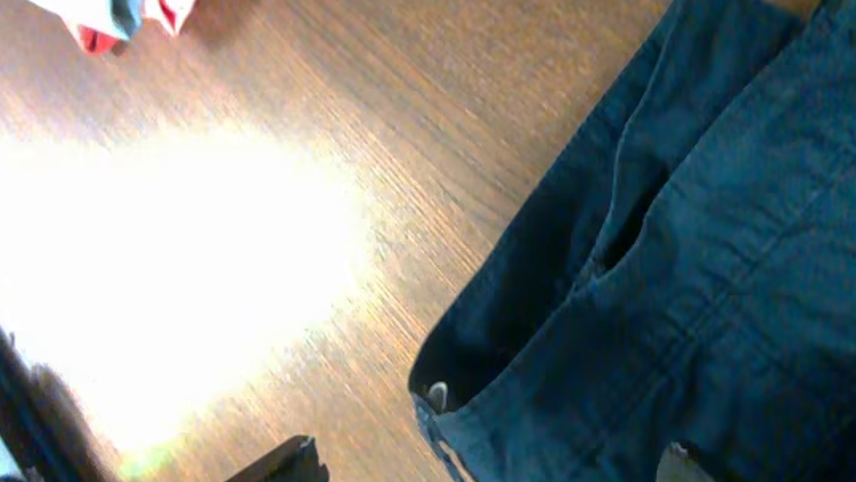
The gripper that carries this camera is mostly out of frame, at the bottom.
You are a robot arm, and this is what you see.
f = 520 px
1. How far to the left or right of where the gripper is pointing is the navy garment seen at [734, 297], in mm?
Right 83 millimetres.
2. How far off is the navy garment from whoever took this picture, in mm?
Around 176 millimetres.
